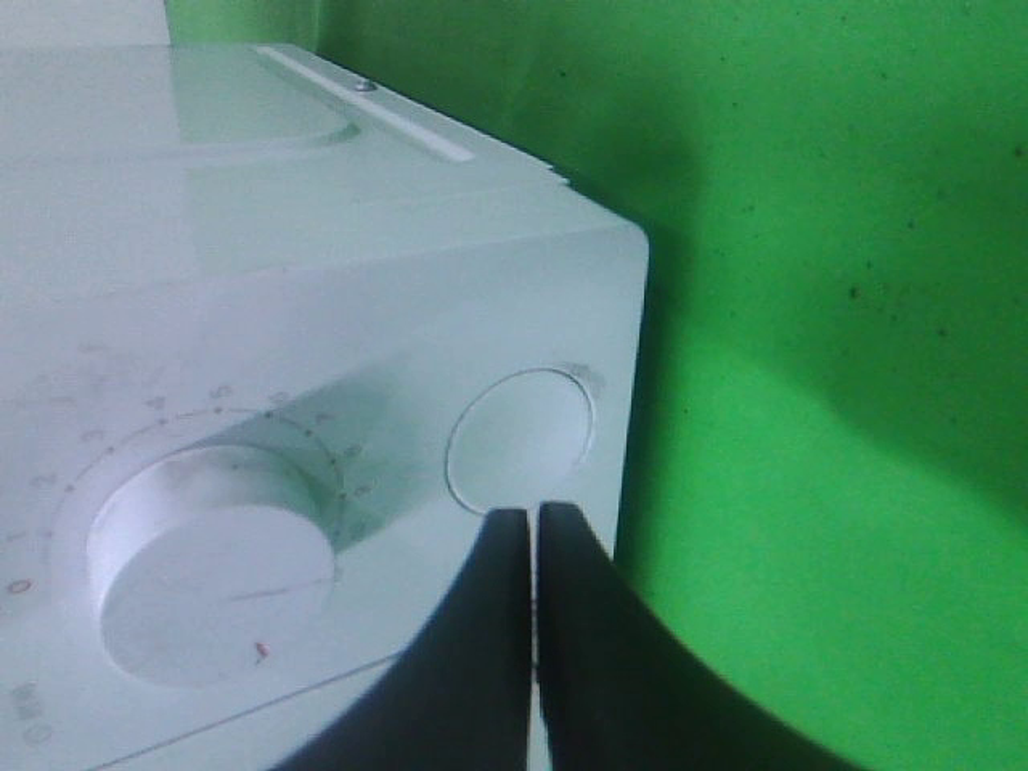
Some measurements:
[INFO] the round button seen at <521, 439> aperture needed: 3 centimetres
